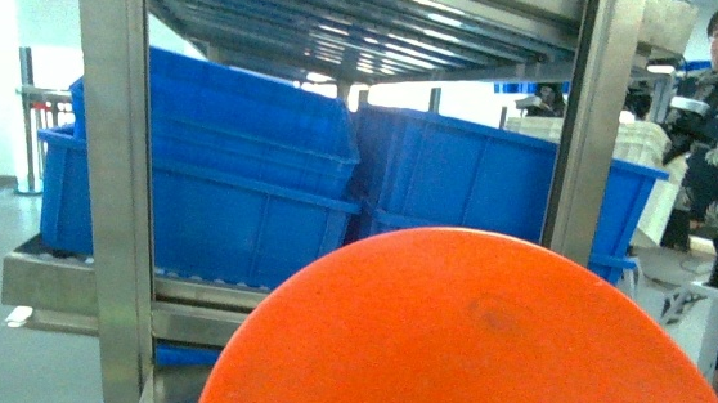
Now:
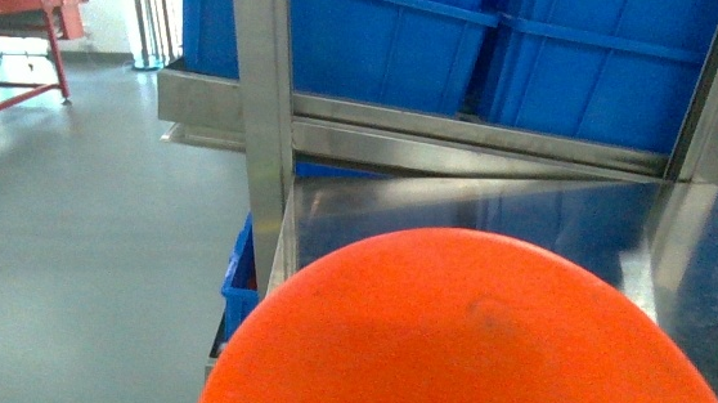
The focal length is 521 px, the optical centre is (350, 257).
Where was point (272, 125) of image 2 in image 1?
[128, 314]
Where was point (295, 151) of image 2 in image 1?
[155, 338]
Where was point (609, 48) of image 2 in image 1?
hidden
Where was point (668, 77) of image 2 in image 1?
hidden
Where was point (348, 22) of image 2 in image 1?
[216, 206]
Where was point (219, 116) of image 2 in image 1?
[72, 301]
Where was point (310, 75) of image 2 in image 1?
[176, 258]
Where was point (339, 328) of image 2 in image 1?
moved
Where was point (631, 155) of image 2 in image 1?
hidden
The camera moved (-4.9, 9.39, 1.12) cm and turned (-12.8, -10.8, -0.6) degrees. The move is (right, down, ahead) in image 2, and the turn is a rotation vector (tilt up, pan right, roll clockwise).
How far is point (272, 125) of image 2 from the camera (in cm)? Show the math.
In image 1: (128, 314)
Lens distortion: small
With the camera's turn undone = (128, 314) rotated by (12.8, 10.8, 0.6) degrees = (237, 195)
Shift in y = 195 − 125 = 70 px
Pixels from centre = 195 − 257 = -62 px
Depth = (focal length × move down − pixels from centre × move ahead) / shift = (521 × 9.39 − (-62) × 1.12) / 70 = (4892.19 − (-69.44)) / 70 = 4961.63 / 70 = 70.9 cm
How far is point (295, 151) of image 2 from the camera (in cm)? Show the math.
In image 1: (155, 338)
Lens distortion: small
With the camera's turn undone = (155, 338) rotated by (12.8, 10.8, 0.6) degrees = (262, 218)
Shift in y = 218 − 151 = 67 px
Pixels from centre = 218 − 257 = -39 px
Depth = (focal length × move down − pixels from centre × move ahead) / shift = (521 × 9.39 − (-39) × 1.12) / 67 = (4892.19 − (-43.68)) / 67 = 4935.87 / 67 = 73.7 cm
